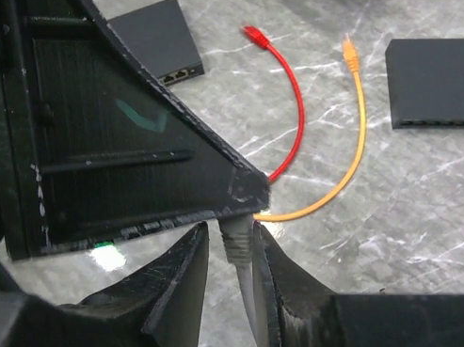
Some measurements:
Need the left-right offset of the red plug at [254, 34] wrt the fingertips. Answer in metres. That's 0.018 metres right.
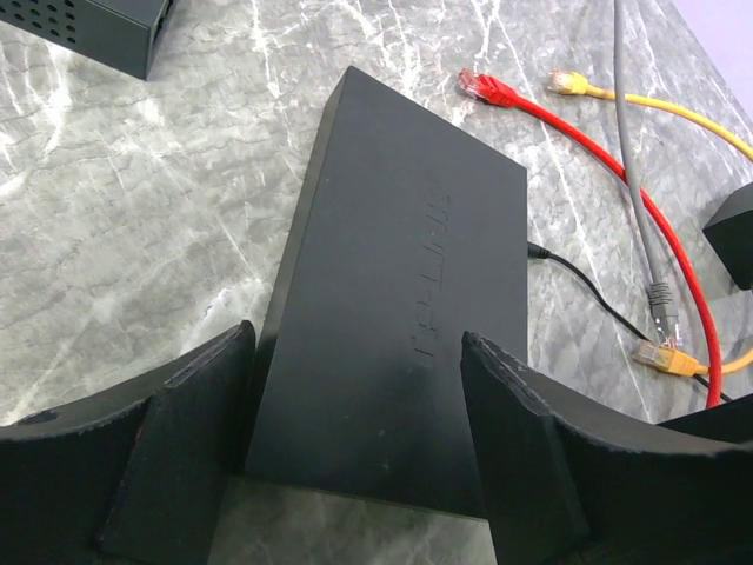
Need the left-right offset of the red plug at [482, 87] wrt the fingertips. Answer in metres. That's 0.065 metres right.
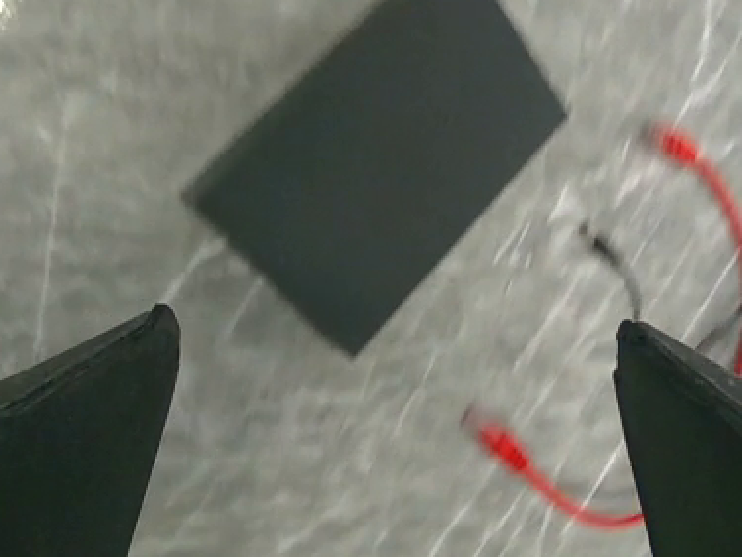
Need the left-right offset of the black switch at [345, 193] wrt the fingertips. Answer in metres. That's 0.029 metres left.
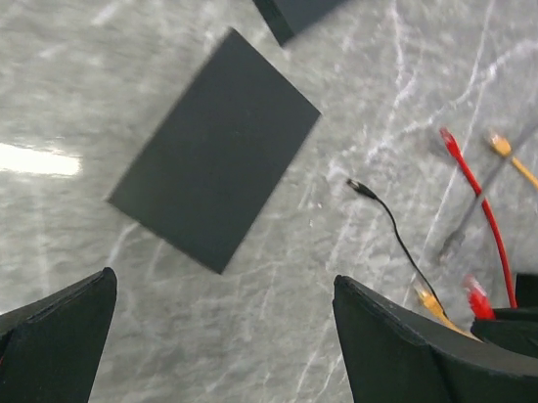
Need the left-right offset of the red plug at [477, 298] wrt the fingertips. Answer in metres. That's 0.183 metres right.
